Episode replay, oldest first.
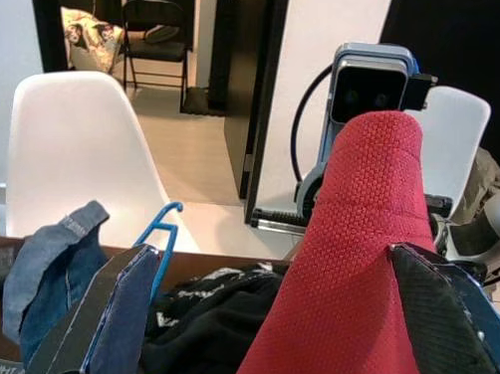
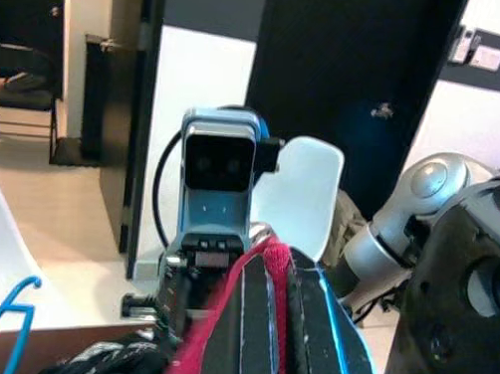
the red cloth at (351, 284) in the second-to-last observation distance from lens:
112mm
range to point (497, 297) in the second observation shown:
245mm
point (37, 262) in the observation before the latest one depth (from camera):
401mm
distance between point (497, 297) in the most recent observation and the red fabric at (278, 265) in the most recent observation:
213mm
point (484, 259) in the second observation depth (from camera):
259mm
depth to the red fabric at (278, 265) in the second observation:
96mm
